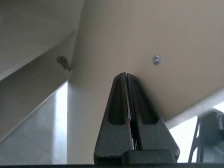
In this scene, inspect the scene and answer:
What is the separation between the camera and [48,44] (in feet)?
1.301

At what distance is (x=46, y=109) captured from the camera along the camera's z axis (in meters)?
0.699

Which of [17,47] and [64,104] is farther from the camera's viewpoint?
[64,104]

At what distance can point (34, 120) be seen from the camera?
65.8 cm

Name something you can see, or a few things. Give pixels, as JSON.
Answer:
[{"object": "small screw", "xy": [156, 59]}]

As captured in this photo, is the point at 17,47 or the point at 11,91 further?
the point at 11,91

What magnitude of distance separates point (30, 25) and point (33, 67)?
0.842 feet

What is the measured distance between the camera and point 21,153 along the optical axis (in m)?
0.587

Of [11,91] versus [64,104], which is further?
[64,104]

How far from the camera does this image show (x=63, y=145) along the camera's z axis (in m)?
0.658

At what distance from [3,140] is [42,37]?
0.347 metres

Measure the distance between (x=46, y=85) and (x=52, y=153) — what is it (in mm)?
281

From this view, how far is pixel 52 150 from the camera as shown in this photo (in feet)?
2.081

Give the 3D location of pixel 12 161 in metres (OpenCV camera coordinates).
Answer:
(-0.371, 0.288, 0.566)

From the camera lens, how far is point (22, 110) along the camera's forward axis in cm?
54.2

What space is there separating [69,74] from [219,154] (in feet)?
1.789

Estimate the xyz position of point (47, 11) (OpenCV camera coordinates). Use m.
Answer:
(-0.196, -0.222, 0.468)

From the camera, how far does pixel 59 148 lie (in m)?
0.650
